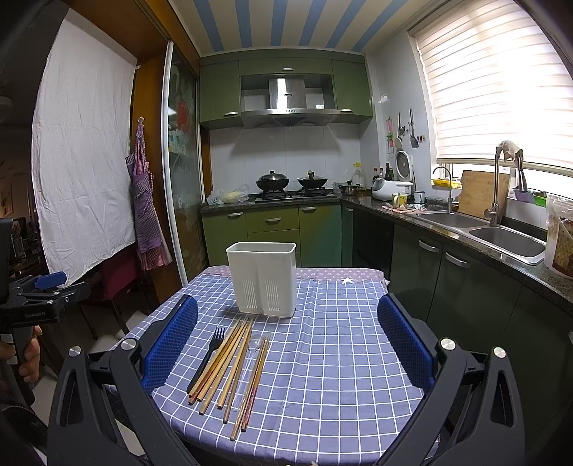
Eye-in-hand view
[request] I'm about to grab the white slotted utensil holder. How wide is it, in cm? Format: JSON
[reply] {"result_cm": 14.4}
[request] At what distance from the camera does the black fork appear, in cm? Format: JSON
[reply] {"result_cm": 36.6}
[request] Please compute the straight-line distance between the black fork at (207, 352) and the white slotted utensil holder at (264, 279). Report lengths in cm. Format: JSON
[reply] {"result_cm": 19.5}
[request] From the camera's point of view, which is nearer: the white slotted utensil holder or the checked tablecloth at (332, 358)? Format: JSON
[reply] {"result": "checked tablecloth"}
